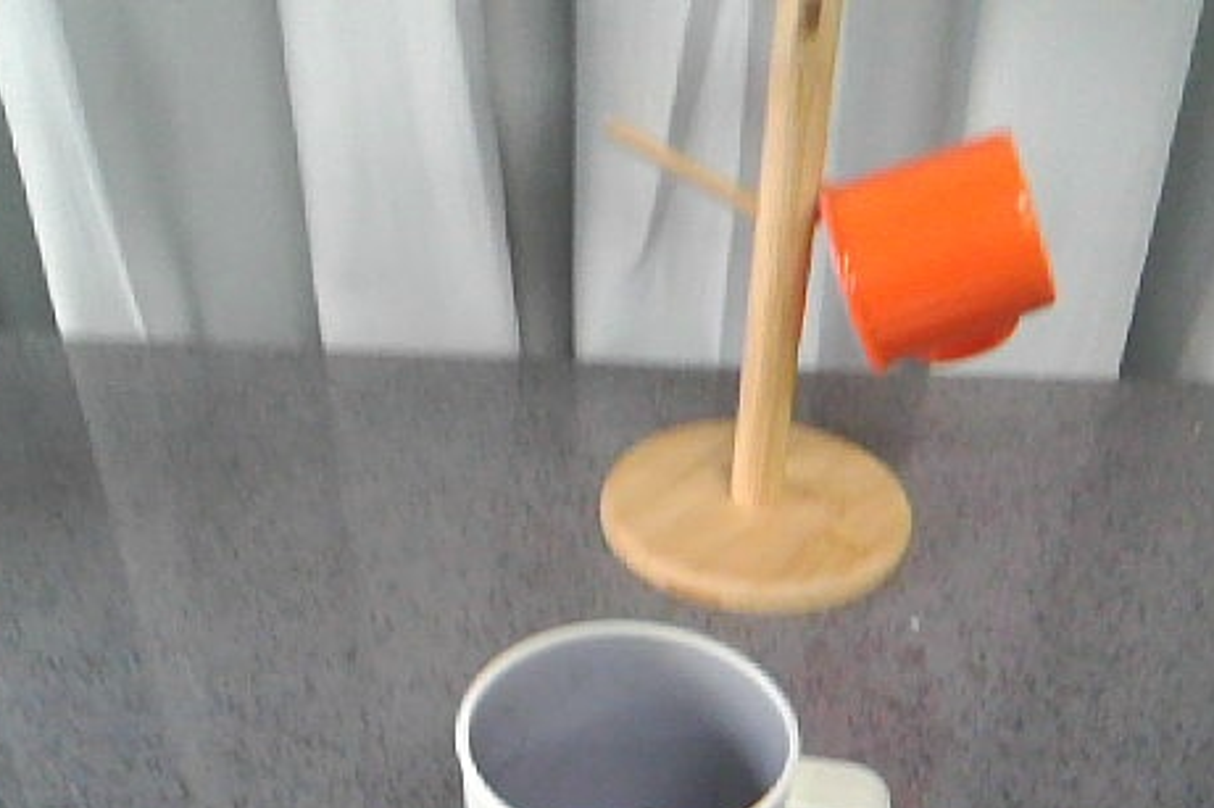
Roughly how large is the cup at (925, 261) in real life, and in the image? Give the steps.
Real size ≈ 6.9 cm
Edges: (841, 289), (1037, 226)
Size in pixels = √((1037 − 841)² + (289 − 226)²) = 206 px
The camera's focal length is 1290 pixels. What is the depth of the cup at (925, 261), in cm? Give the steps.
Distance from the camera = focal length × real size ÷ size in pixels = 1290 × 6.9 ÷ 206 = 43.2 cm
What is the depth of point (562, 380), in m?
0.658
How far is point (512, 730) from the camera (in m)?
0.345
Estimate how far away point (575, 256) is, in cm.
66.0
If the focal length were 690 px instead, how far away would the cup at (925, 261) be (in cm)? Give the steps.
Distance from the camera = focal length × real size ÷ size in pixels = 690 × 6.9 ÷ 206 = 23.1 cm
